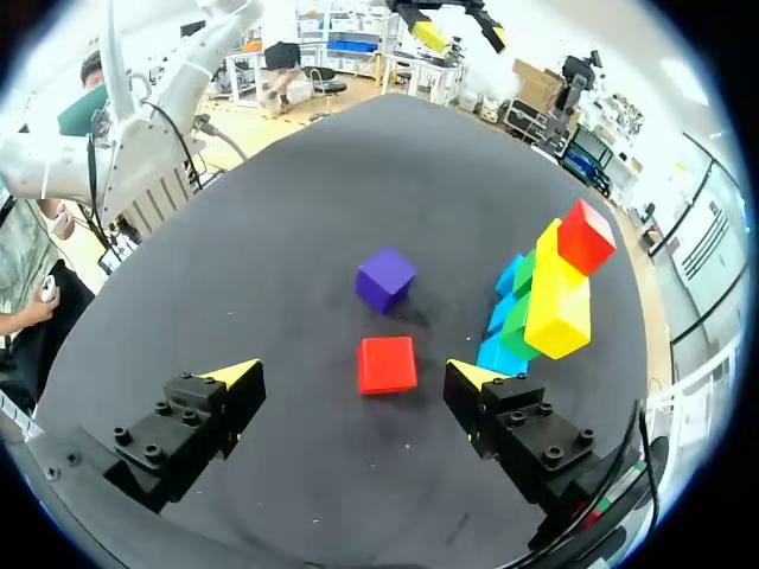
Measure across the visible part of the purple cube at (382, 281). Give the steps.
Real size ≈ 4.2 cm
Edge pixels: (364, 300), (405, 259)
Apparent size = sqrt((405 - 364)^2 + (300 - 259)^2) = 58 px
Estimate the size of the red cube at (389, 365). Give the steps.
Real size ≈ 3.1 cm
Edge pixels: (358, 367), (414, 364)
Apparent size = sqrt((414 - 358)^2 + (367 - 364)^2) = 56 px
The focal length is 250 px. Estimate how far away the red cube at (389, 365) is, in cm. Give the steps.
Depth = focal length * real size / apparent size = 250 * 3.1 / 56 = 13.8 cm
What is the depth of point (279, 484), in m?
0.107
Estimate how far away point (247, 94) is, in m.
2.820
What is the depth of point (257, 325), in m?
0.166
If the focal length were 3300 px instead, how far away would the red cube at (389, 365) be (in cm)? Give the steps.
Depth = focal length * real size / apparent size = 3300 * 3.1 / 56 = 182.7 cm
